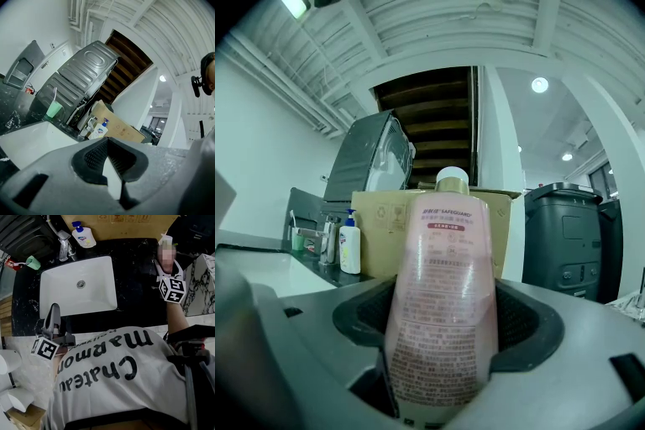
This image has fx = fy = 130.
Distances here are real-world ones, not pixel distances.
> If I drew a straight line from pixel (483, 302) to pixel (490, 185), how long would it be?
87.3cm.
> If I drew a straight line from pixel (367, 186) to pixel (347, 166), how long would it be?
29.6cm.
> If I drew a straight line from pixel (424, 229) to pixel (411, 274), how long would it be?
3.2cm.
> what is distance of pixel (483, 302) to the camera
6.9cm.
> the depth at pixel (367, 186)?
81.2cm.
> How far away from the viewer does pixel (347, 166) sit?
87.9cm.
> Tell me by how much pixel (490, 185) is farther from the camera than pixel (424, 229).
71.4cm.
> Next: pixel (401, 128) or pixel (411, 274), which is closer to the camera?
Pixel (411, 274).
